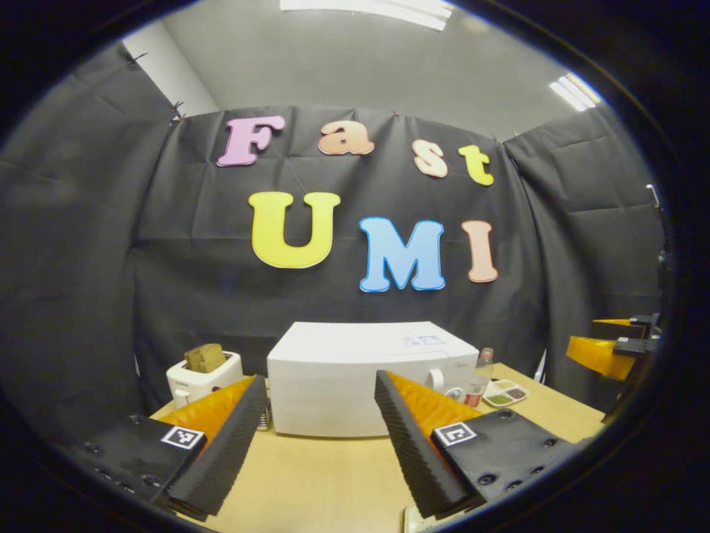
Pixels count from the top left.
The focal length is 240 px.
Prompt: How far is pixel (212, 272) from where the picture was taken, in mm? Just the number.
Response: 760

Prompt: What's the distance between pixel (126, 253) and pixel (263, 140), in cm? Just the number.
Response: 84.3

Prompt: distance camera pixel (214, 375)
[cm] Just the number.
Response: 42.0

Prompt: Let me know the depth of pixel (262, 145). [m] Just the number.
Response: 0.909

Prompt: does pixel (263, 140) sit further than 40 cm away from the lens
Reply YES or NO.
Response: YES

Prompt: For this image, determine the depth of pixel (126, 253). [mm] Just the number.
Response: 579

